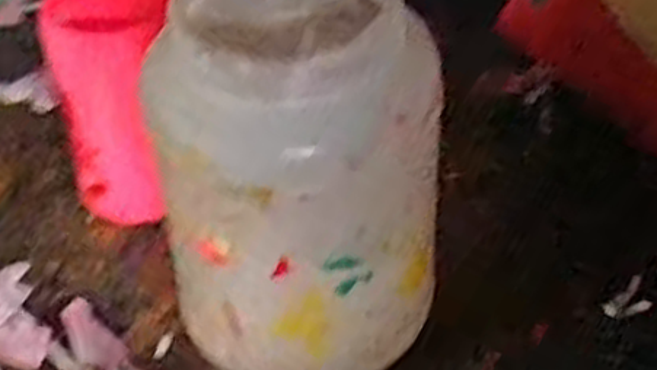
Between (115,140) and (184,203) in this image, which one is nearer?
(184,203)

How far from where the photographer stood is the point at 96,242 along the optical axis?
2.520 ft

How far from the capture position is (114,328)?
72.2 cm

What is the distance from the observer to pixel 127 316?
28.61 inches

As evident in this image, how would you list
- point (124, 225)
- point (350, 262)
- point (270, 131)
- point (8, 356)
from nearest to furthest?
point (270, 131) < point (350, 262) < point (8, 356) < point (124, 225)

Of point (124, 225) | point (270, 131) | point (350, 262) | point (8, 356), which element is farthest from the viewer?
point (124, 225)

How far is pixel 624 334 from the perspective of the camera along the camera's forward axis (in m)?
0.684

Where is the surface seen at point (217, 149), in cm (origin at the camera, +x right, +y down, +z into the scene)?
(-5.6, -1.8, 54.2)

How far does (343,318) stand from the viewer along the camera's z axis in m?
0.615

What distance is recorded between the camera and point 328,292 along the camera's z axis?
1.955ft

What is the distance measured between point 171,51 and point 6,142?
0.351 meters

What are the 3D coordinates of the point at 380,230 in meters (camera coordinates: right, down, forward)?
(0.028, 0.024, 0.578)

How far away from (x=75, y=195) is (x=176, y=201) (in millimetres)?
232

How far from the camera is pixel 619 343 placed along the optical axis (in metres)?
0.686

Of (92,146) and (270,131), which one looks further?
(92,146)

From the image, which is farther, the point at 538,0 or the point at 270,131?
the point at 538,0

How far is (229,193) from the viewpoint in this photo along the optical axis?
1.813 feet

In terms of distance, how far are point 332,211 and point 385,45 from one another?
8.8 centimetres

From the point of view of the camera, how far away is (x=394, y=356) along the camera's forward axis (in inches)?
26.02

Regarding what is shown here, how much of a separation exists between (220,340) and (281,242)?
0.104 meters

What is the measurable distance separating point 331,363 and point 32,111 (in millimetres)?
371

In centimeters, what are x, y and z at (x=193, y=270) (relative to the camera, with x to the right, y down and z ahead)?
(-7.8, 4.9, 61.8)

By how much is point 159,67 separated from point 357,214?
12.7 centimetres
